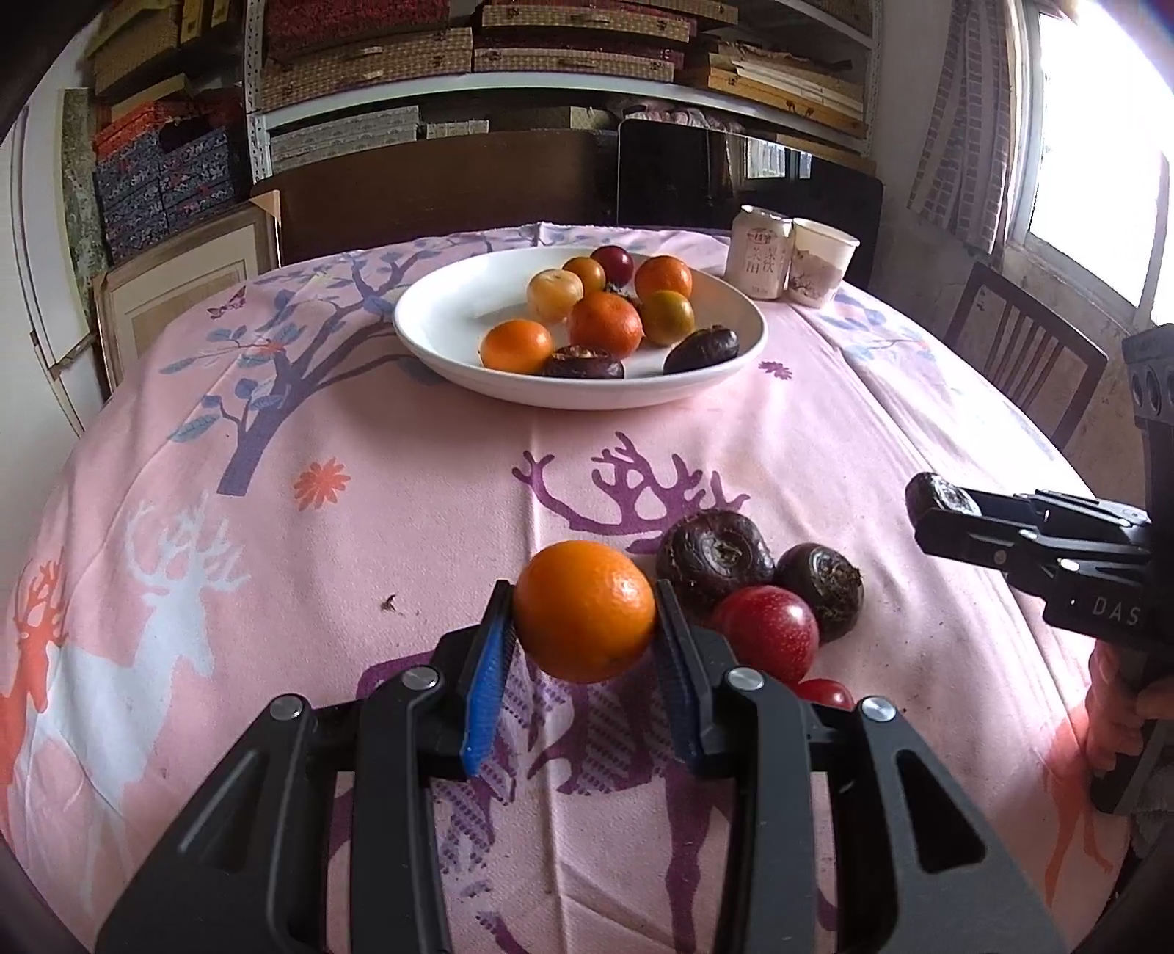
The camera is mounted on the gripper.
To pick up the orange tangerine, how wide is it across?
around 34 mm
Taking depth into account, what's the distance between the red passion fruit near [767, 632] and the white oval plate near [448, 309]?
around 304 mm
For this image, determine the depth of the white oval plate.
around 314 mm
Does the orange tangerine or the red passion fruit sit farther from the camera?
the red passion fruit
